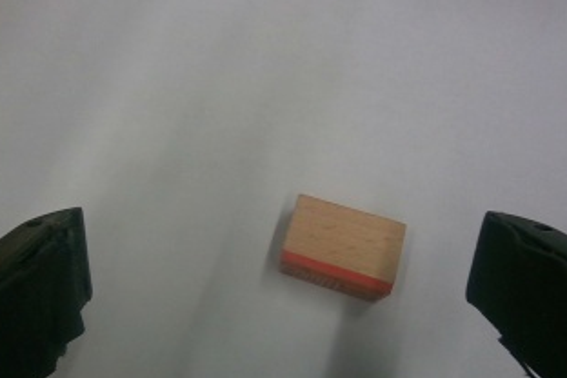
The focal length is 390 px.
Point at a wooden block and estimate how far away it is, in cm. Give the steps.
Position in the image: (342, 251)
Opposite edges: (288, 233), (397, 264)
Span in pixels = √((397 − 288)² + (264 − 233)²) = 113 px
Physical span ≈ 3.4 cm
Distance = focal length × physical span / span in pixels = 390 × 3.4 / 113 = 11.7 cm
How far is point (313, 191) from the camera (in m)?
0.144
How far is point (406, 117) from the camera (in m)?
0.152
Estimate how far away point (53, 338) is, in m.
0.078
